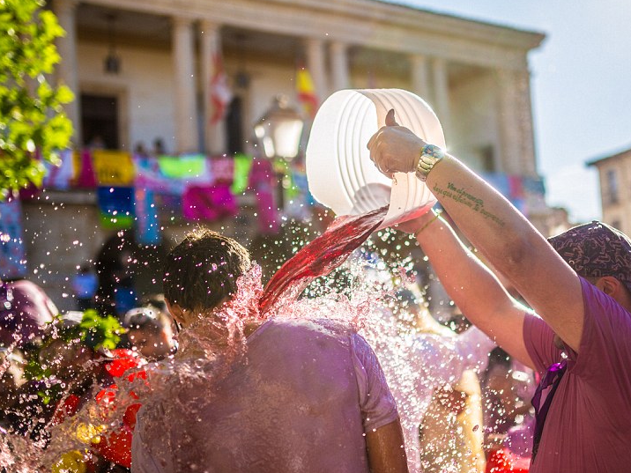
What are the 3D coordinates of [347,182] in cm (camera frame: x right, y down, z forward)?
(12, -20, 234)

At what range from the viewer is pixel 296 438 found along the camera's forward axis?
5.17 feet

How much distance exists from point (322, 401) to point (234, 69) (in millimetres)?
19408

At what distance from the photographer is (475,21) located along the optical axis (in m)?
21.3

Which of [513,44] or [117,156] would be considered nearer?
[117,156]

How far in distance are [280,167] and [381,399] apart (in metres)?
4.93

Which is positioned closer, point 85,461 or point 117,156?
point 85,461

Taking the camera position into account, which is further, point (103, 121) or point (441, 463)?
point (103, 121)

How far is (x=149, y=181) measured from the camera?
14793mm

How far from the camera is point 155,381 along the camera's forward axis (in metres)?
1.65

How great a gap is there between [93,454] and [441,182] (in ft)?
5.20

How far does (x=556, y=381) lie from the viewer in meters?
1.86

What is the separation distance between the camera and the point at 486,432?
262cm

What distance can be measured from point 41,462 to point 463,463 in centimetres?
162

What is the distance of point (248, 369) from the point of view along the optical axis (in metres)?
1.60

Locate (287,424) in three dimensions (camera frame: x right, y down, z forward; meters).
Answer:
(-0.07, 0.47, 1.58)

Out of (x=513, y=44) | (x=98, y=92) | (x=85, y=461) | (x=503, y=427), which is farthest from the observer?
(x=513, y=44)

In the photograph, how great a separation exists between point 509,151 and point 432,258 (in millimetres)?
21826

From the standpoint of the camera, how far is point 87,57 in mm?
18097

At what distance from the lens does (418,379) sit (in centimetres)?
259

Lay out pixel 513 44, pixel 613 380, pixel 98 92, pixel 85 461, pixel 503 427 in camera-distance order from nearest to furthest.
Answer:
1. pixel 613 380
2. pixel 85 461
3. pixel 503 427
4. pixel 98 92
5. pixel 513 44

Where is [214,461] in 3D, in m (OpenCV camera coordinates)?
(-0.25, 0.56, 1.59)

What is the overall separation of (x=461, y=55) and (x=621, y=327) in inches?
854
